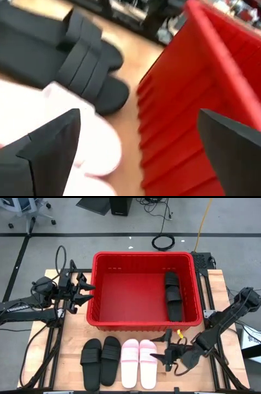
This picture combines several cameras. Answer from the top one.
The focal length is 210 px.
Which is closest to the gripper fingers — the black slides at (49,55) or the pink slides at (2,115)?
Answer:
the pink slides
